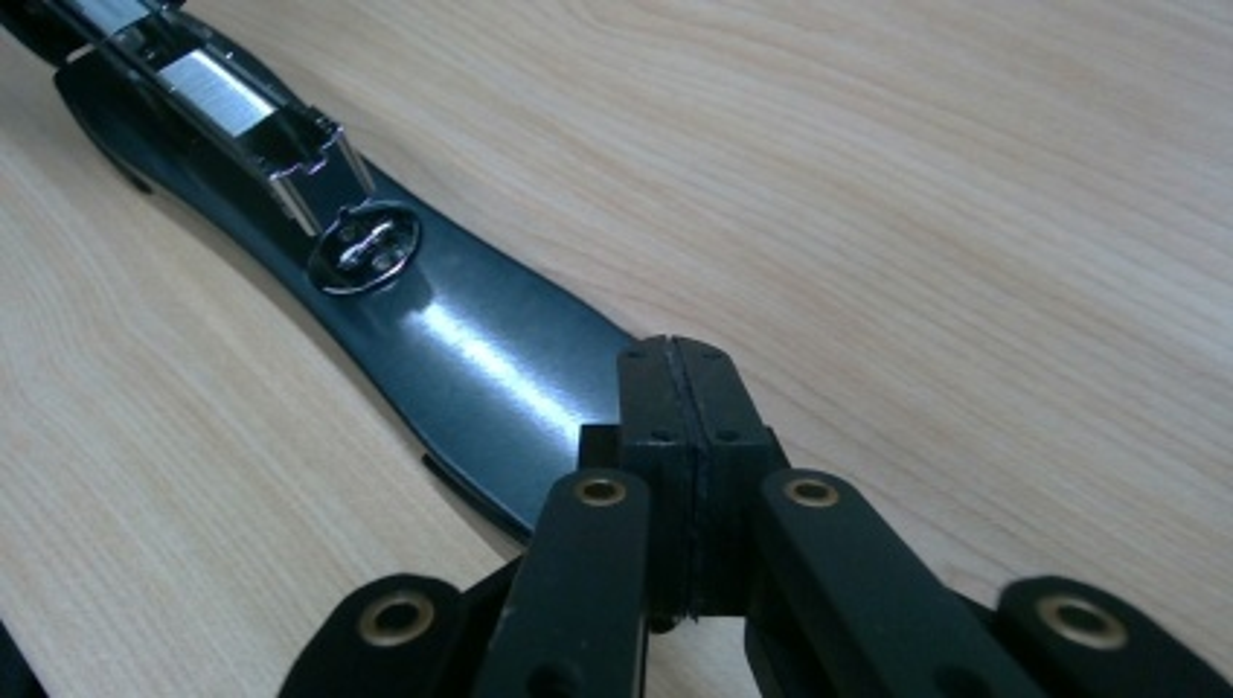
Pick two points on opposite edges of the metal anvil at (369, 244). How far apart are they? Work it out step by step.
Actual size ≈ 3.0 cm
Edges: (323, 291), (407, 207)
Apparent size = sqrt((407 - 323)^2 + (291 - 207)^2) = 119 px
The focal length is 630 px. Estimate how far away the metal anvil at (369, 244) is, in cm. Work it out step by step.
Distance = focal length * actual size / apparent size = 630 * 3.0 / 119 = 15.9 cm
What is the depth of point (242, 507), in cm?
14.1
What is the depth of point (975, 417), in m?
0.144
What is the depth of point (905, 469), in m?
0.139
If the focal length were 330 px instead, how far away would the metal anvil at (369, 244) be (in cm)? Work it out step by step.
Distance = focal length * actual size / apparent size = 330 * 3.0 / 119 = 8.3 cm
